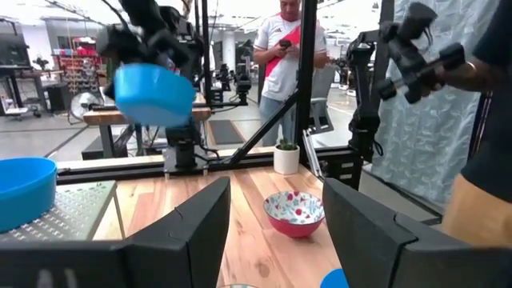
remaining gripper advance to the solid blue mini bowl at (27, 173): 22.4 centimetres
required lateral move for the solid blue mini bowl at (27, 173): left
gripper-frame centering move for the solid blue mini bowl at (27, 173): left by 33.0 centimetres; down by 10.1 centimetres
